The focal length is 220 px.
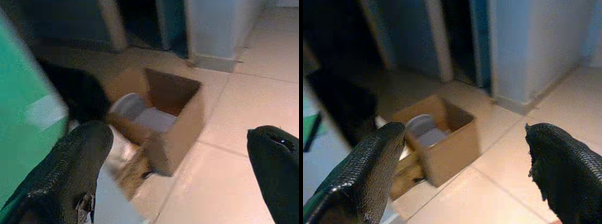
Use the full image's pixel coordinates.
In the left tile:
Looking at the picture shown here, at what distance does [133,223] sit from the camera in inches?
26.63

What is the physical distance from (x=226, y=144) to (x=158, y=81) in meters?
0.41

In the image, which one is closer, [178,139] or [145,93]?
[178,139]

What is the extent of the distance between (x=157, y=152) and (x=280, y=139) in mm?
762

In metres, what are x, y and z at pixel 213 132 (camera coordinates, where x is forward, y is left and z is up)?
(0.992, -0.288, -0.095)

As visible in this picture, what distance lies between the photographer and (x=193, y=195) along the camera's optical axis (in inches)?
32.90

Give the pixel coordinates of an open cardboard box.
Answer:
[173,111]

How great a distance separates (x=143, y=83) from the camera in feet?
3.50

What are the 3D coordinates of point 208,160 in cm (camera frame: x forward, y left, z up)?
(91.1, -24.7, -20.3)

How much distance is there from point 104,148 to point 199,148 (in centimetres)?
90.6

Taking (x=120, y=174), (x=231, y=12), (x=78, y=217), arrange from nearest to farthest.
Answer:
(x=78, y=217) → (x=120, y=174) → (x=231, y=12)

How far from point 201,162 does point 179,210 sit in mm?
212

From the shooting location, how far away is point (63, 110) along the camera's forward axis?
0.39 meters

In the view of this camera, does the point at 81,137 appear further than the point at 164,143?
No

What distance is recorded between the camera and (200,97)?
864 millimetres

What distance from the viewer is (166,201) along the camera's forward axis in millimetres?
842

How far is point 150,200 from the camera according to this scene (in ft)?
2.82

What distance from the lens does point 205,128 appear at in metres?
1.01
